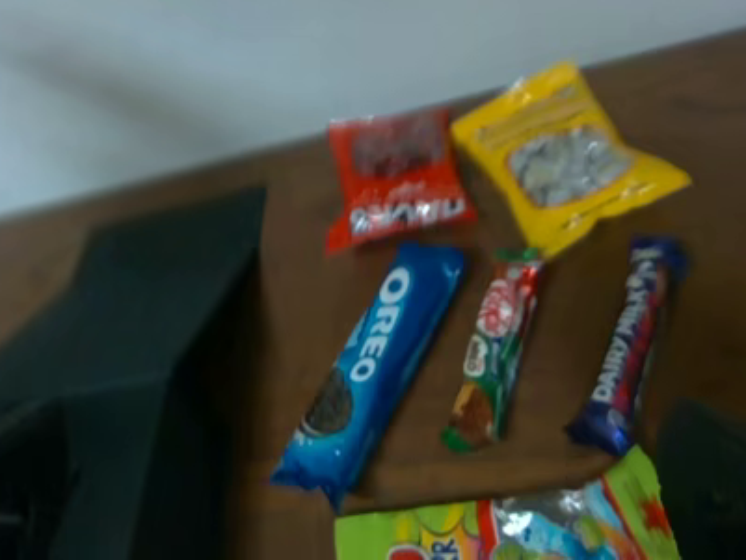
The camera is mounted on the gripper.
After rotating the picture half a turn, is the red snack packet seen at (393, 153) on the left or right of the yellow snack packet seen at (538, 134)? right
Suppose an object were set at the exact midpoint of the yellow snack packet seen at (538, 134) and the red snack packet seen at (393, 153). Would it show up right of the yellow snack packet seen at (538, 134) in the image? no
